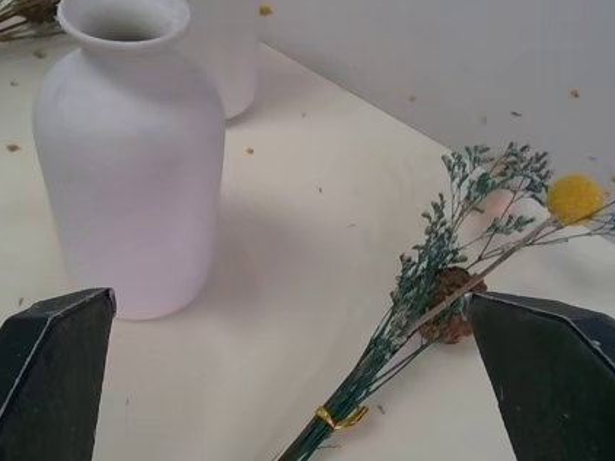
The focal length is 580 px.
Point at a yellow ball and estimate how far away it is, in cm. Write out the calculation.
Pixel: (576, 196)
Opposite edges: (556, 217), (592, 180)
Apparent size = sqrt((592 - 556)**2 + (217 - 180)**2) = 52 px
Physical size ~ 2.7 cm
Distance from the camera = focal length * physical size / apparent size = 580 * 2.7 / 52 = 30.1 cm
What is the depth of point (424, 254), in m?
0.32
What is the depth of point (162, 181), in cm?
22.3
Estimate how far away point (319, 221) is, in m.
0.35
